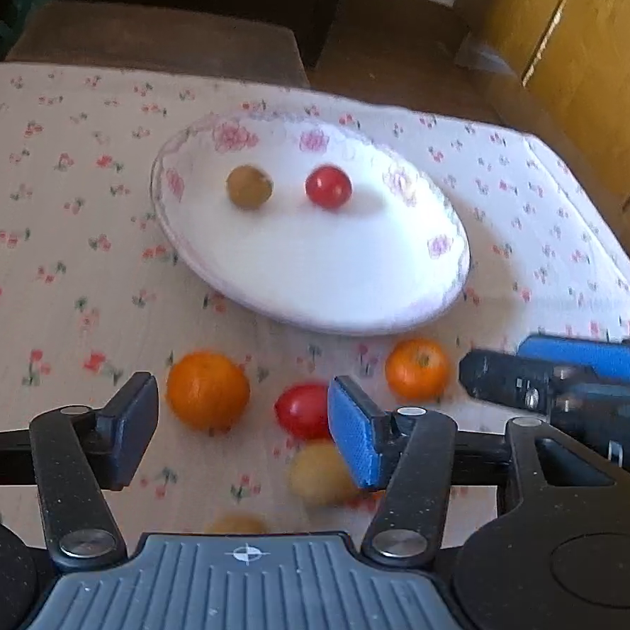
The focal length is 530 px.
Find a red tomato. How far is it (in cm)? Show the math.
Pixel: (328, 188)
Edge pixels: (312, 171), (345, 204)
Size in pixels = sqrt((345 - 312)^2 + (204 - 171)^2) = 47 px
Real size ≈ 2.9 cm
Distance from the camera = focal length * real size / size in pixels = 530 * 2.9 / 47 = 32.7 cm
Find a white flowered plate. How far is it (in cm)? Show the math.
Pixel: (319, 274)
Edge pixels: (153, 174), (468, 273)
Size in pixels = sqrt((468 - 153)^2 + (273 - 174)^2) = 330 px
Real size ≈ 18.2 cm
Distance from the camera = focal length * real size / size in pixels = 530 * 18.2 / 330 = 29.2 cm
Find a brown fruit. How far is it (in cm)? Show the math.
Pixel: (249, 186)
Edge pixels: (228, 175), (267, 201)
Size in pixels = sqrt((267 - 228)^2 + (201 - 175)^2) = 47 px
Real size ≈ 2.8 cm
Distance from the camera = focal length * real size / size in pixels = 530 * 2.8 / 47 = 31.6 cm
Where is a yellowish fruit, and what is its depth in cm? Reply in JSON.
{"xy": [319, 473], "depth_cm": 19.7}
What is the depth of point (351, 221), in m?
0.331
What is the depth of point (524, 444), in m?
0.083
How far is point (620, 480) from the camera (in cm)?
6.3
